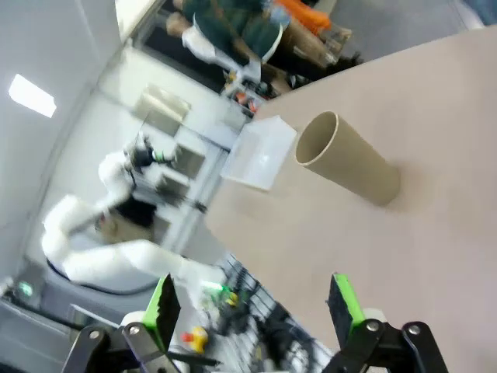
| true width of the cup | 7.3cm. |
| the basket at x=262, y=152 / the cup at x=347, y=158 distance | 47.6cm. |
